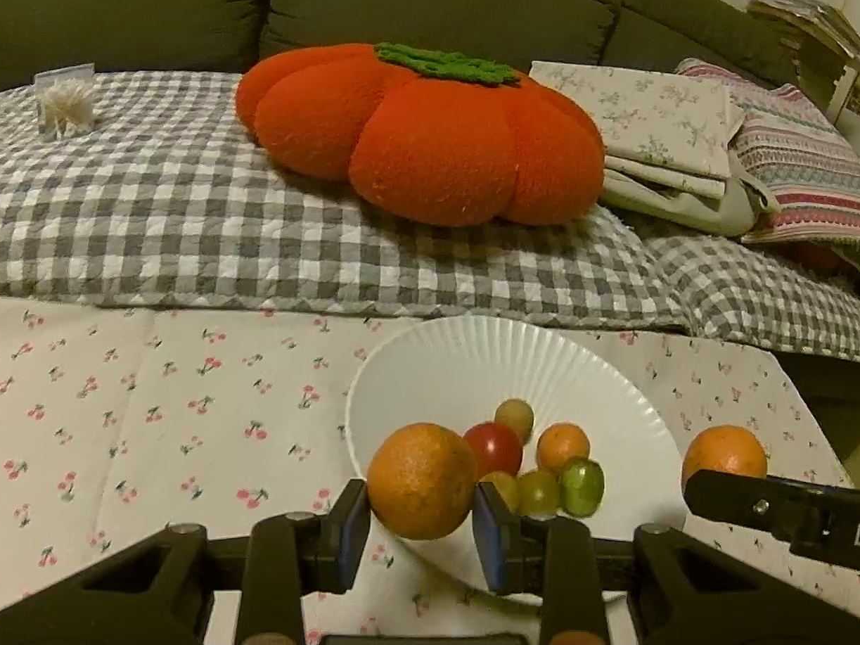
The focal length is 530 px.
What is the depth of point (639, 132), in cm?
58.4
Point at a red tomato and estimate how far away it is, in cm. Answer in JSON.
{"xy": [494, 449], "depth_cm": 29.3}
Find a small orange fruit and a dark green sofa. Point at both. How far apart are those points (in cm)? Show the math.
Small orange fruit: pixel (563, 447), depth ≈ 30.7 cm
Dark green sofa: pixel (148, 17), depth ≈ 60.6 cm
Difference across the image ≈ 79.8 cm
Depth difference = 60.6 - 30.7 = 29.9 cm
Straight-line distance = √(difference across the image² + depth difference²) = √(79.8² + 29.9²) = 85.2 cm
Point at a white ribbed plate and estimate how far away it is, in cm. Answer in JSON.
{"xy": [472, 354], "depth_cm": 35.5}
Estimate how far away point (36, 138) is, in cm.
41.7
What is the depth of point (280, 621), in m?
0.067
